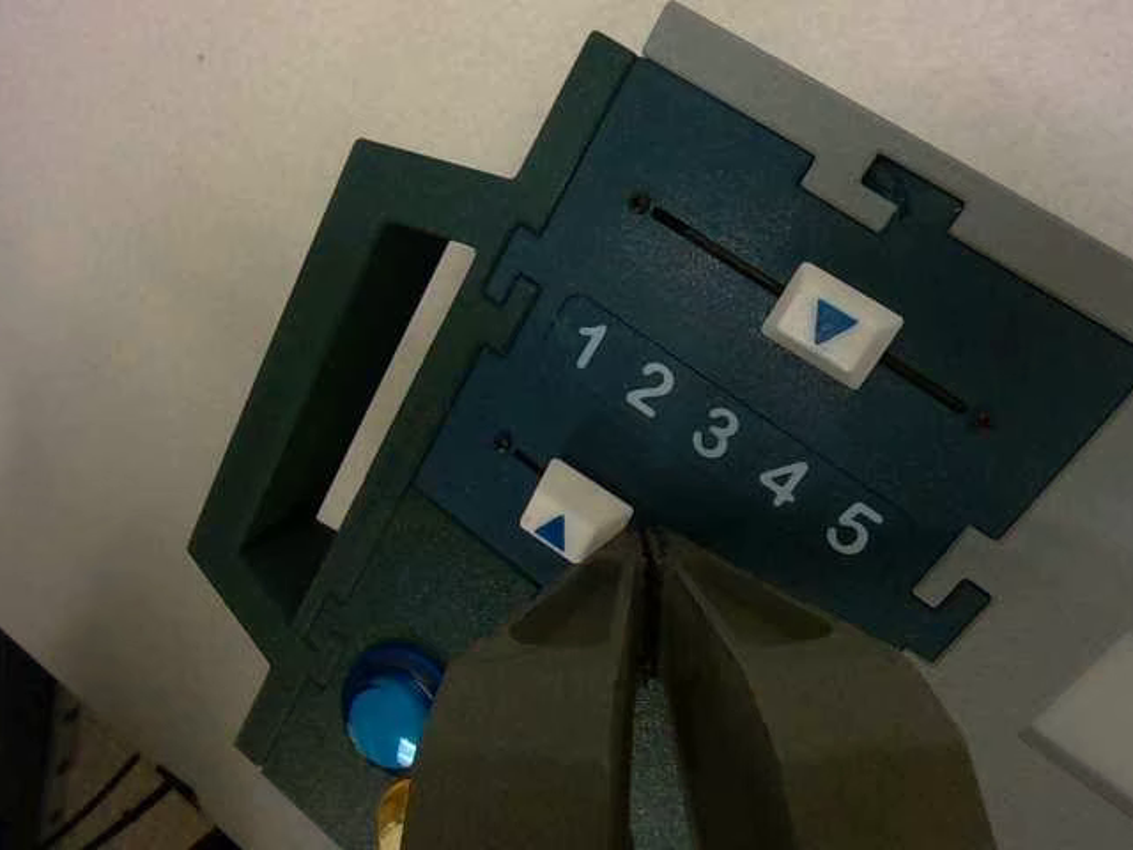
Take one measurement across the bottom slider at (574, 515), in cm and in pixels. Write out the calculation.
Real size: about 1.5 cm
Edge pixels: (552, 549), (596, 483)
Size in the image = sqrt((596 - 552)^2 + (549 - 483)^2) = 79 px
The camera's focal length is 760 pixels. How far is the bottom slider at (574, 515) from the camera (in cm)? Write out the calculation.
Distance from the camera = focal length * real size / size in the image = 760 * 1.5 / 79 = 14.4 cm
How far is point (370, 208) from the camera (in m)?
0.156
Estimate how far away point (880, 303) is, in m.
0.119
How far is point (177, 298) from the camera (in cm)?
29.1
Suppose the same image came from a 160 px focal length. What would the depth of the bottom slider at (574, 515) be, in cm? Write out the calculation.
Distance from the camera = focal length * real size / size in the image = 160 * 1.5 / 79 = 3.0 cm
